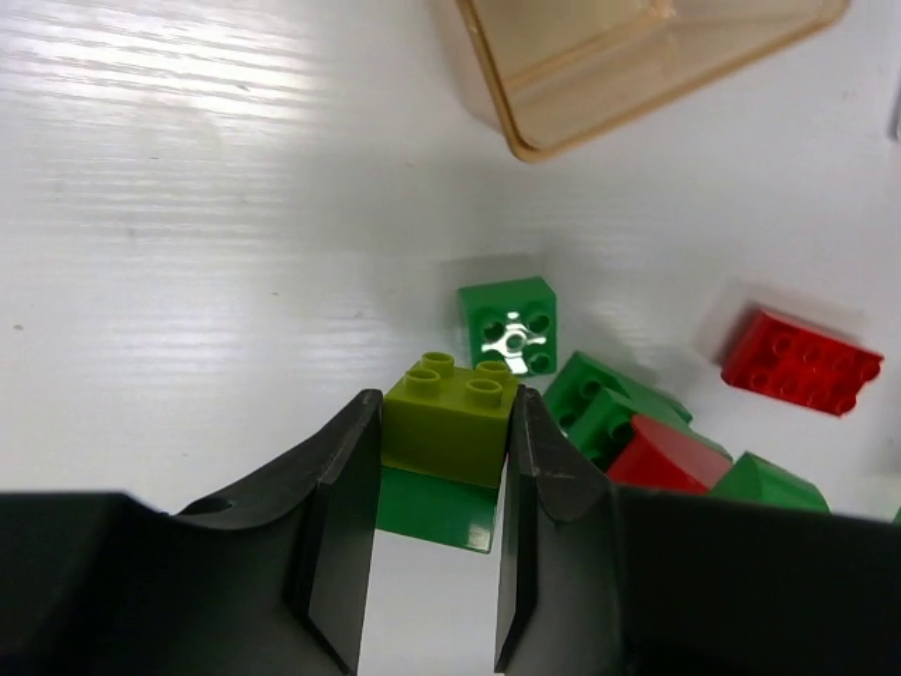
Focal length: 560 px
Q1. How wide must the gripper open to fit around the green lego @ (511, 316)? Roughly is fine.
A1. Measured across, the green lego @ (511, 316) comes to 30 millimeters.

Q2. Can you estimate how far the orange-tan container @ (573, 69) is from the green lego @ (511, 316)? Roughly is fine.
A2. The distance from the green lego @ (511, 316) to the orange-tan container @ (573, 69) is 82 millimeters.

